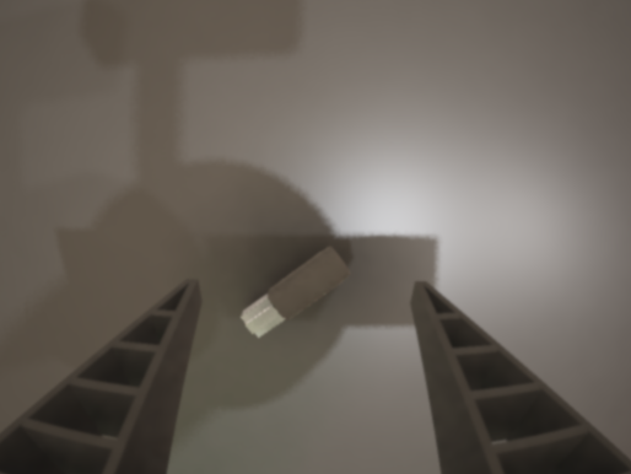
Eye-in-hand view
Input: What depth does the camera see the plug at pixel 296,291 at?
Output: 15.5 cm
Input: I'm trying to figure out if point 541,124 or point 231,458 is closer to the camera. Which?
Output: point 541,124
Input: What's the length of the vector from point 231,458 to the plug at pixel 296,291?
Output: 11.1 cm
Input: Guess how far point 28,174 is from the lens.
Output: 15.7 cm
